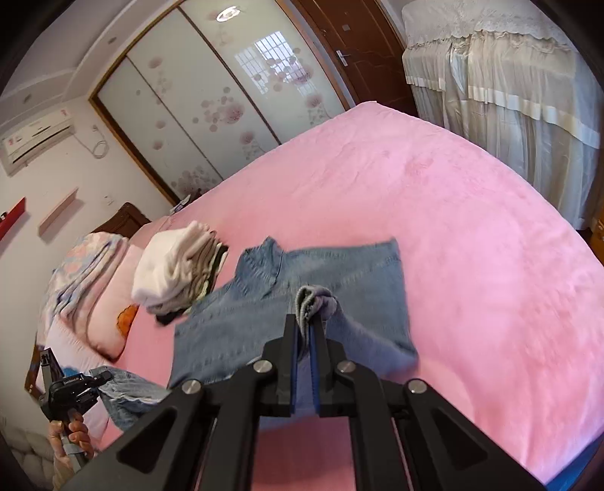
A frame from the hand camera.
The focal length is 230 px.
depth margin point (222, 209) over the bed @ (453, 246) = 0.755 m
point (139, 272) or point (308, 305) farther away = Point (139, 272)
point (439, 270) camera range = 0.320 m
